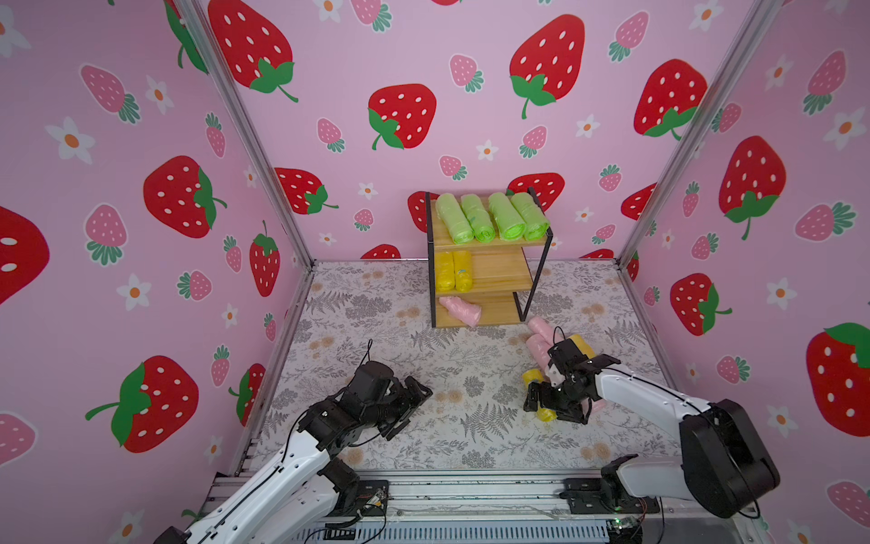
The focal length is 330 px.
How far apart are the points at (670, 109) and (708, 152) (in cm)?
15.6
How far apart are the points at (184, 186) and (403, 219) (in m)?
0.59
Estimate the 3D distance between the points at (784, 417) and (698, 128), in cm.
71.1
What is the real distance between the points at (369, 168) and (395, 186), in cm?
9.9
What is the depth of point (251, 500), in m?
0.45
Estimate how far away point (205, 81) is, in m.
0.77
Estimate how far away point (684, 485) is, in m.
0.47
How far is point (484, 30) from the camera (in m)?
0.75
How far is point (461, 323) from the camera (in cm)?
103.0
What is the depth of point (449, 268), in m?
0.93
